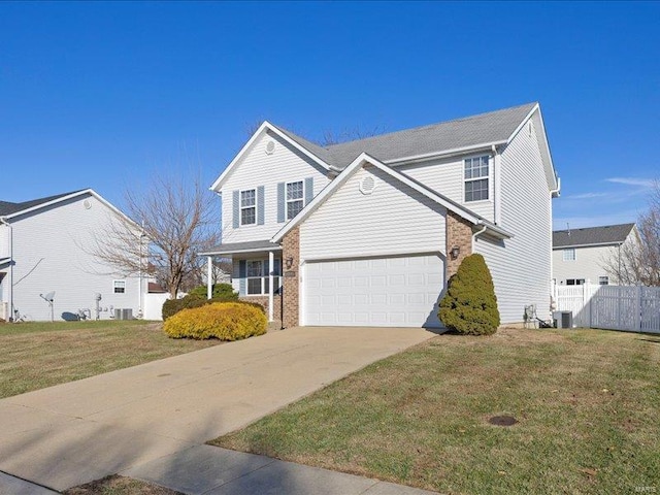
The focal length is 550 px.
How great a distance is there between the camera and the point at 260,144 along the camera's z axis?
22.5 metres

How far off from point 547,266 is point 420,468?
19.4 m

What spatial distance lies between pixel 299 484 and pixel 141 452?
2284mm

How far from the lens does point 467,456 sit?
5488mm

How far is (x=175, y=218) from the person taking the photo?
25.0m

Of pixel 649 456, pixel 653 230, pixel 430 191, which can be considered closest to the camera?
pixel 649 456

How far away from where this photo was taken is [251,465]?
5.71 metres

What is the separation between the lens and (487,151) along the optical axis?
17.2 metres

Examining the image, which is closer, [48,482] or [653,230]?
[48,482]

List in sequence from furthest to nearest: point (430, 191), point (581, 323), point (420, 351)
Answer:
point (581, 323) → point (430, 191) → point (420, 351)

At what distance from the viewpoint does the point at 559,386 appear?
8.09 metres

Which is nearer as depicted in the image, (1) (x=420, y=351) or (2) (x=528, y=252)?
(1) (x=420, y=351)

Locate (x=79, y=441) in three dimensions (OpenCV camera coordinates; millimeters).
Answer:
(-3124, 2428, 6910)

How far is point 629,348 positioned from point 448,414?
6.90 metres

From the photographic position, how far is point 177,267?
973 inches

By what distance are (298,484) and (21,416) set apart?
5.42m

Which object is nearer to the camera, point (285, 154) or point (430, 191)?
point (430, 191)

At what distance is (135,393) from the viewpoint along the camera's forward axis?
369 inches

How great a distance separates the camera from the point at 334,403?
782 centimetres

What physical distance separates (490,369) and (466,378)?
32.7 inches

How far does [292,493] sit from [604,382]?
18.2ft

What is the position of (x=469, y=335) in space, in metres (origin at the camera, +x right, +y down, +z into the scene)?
(3.42, 2.16, 13.53)

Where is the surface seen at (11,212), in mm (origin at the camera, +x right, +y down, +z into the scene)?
(-16048, -1743, 27906)
